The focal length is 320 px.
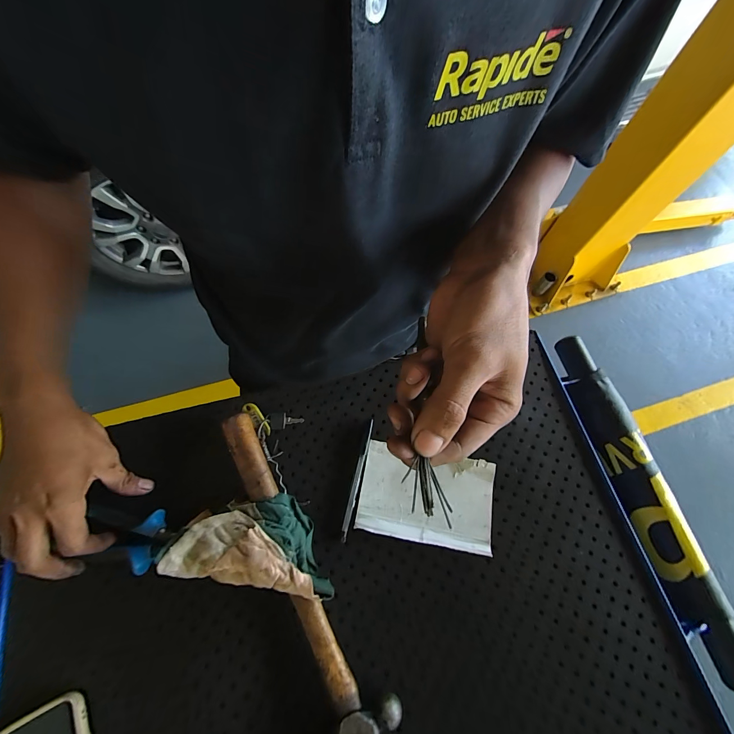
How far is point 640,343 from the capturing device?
157.6 centimetres

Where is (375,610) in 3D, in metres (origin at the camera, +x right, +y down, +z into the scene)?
(0.009, 0.255, 0.333)

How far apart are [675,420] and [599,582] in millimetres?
1607

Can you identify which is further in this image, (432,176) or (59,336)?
(59,336)

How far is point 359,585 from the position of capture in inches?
13.40

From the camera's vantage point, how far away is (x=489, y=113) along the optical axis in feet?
0.622

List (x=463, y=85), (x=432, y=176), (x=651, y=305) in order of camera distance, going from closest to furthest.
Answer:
(x=463, y=85), (x=432, y=176), (x=651, y=305)

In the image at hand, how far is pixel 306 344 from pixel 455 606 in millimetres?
312

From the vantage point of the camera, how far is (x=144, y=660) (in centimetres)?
31.7

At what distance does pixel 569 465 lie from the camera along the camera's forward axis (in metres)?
0.381

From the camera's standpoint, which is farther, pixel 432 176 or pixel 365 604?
pixel 365 604

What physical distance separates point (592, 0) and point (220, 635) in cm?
55.3

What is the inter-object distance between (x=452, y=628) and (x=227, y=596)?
23.3 cm

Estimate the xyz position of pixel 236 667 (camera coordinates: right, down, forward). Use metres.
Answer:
(-0.128, 0.294, 0.310)

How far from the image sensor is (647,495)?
39.8cm

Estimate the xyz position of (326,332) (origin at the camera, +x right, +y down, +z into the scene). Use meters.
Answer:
(-0.040, -0.034, 0.315)

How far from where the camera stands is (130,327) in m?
1.390

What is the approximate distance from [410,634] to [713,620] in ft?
1.173

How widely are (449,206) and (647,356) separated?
1.856 meters

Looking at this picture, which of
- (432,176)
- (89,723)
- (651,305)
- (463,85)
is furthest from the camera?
(651,305)

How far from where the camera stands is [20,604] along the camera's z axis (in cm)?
32.7

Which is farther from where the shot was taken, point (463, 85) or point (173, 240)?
point (173, 240)

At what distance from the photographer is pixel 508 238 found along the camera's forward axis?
0.226 meters
